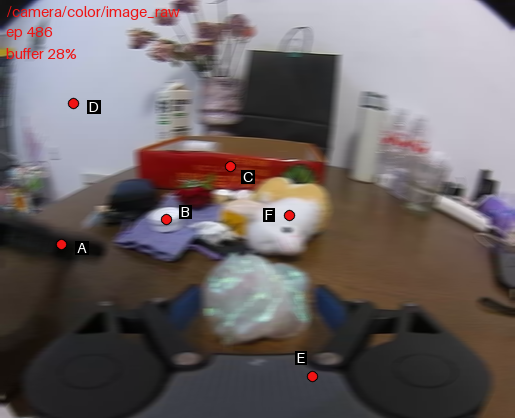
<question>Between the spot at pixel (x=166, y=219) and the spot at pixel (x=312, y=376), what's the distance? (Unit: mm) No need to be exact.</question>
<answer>245 mm</answer>
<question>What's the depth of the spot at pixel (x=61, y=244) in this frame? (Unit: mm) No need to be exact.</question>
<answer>118 mm</answer>
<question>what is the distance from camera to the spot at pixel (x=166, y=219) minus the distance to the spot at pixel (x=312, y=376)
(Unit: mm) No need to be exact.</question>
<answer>209 mm</answer>
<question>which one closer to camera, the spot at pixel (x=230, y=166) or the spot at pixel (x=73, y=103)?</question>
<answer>the spot at pixel (x=230, y=166)</answer>
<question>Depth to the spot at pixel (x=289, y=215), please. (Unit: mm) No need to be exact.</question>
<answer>235 mm</answer>
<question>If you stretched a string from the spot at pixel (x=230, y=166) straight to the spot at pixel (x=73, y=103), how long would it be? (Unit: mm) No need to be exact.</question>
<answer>1261 mm</answer>
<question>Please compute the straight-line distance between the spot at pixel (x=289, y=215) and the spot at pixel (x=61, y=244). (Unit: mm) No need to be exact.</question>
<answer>200 mm</answer>
